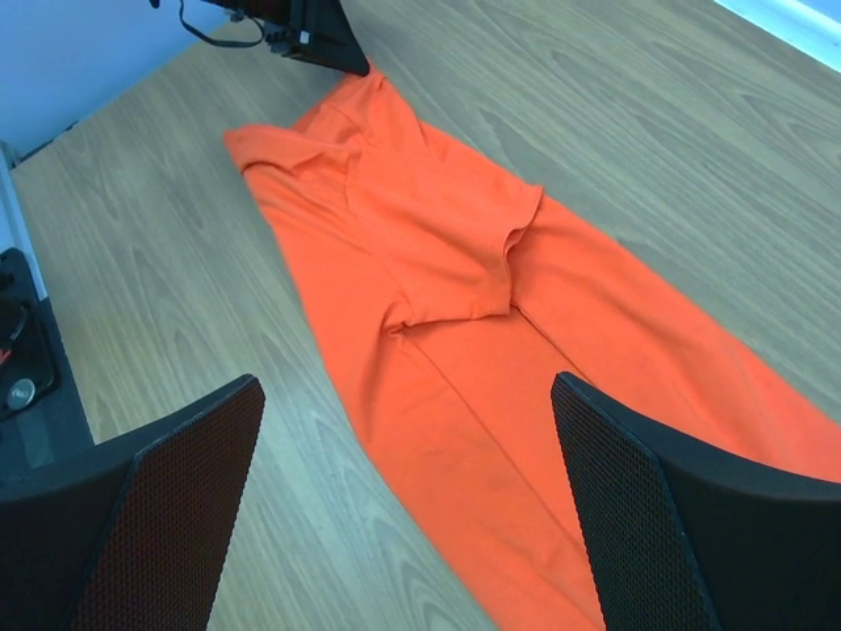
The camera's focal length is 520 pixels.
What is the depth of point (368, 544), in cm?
37.1
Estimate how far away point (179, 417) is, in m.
0.110
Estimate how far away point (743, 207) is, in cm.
40.2
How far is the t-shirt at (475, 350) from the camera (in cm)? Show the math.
Physical size ≈ 25.2 cm
Endpoints: (359, 438), (618, 244)
Apparent size = √((618 - 359)² + (438 - 244)²) = 324 px
Distance = focal length × physical size / apparent size = 520 × 25.2 / 324 = 40.4 cm
